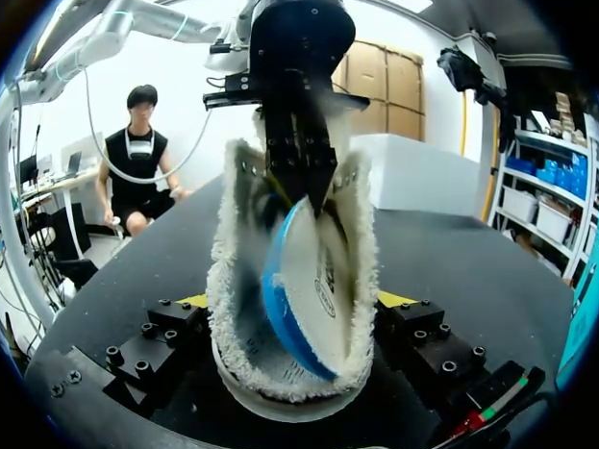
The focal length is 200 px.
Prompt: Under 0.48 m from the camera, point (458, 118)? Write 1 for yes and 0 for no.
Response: 0

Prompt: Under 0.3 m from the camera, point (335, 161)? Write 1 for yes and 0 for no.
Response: 1

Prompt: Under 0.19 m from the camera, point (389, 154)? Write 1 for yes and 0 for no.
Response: 0

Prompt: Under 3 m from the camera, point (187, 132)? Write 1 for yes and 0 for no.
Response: 1

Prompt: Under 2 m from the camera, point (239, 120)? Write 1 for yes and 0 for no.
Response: 1

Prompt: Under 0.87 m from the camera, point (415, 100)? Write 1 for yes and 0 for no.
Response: 0

